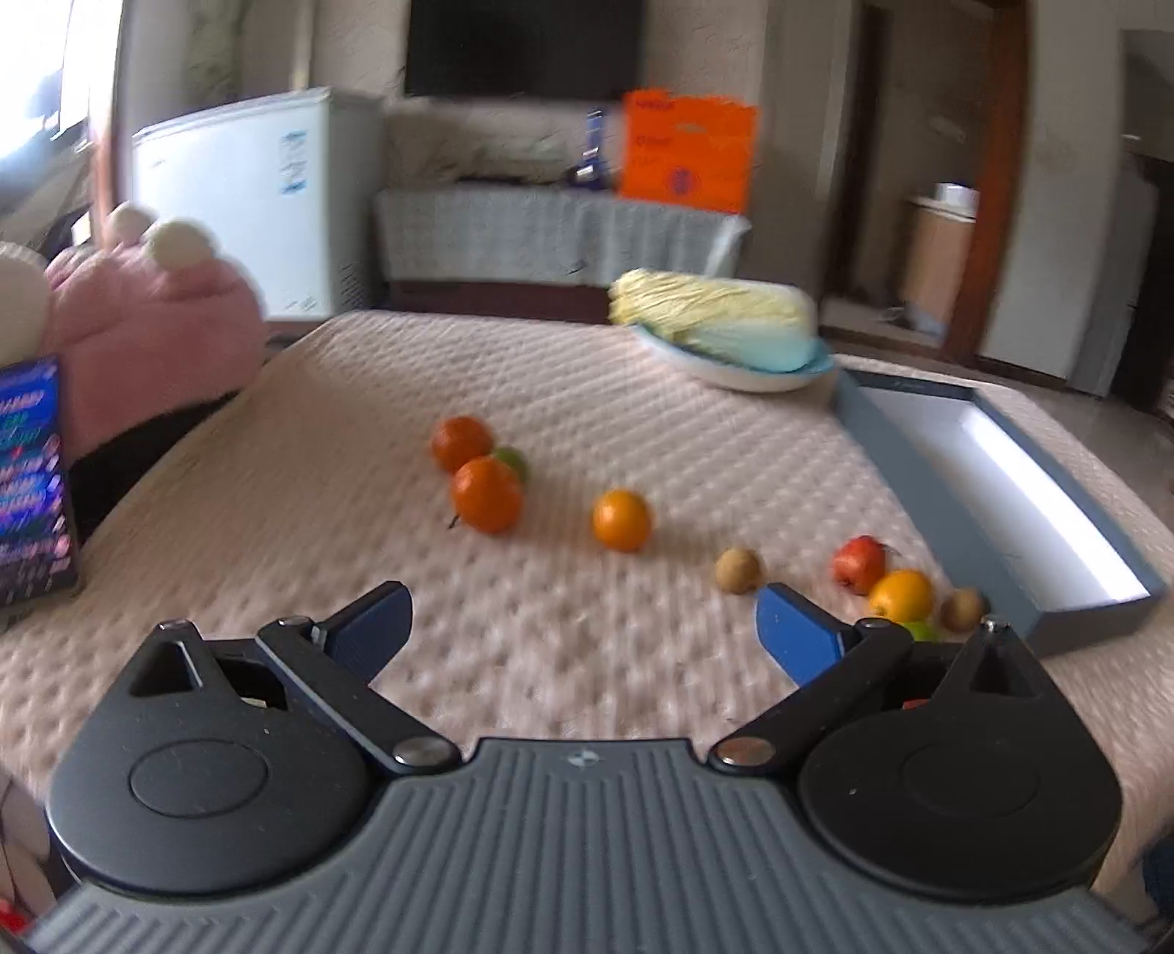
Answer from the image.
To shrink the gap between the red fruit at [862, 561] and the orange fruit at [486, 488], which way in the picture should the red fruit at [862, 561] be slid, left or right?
left
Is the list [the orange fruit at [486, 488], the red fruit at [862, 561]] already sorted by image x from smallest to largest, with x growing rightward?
yes
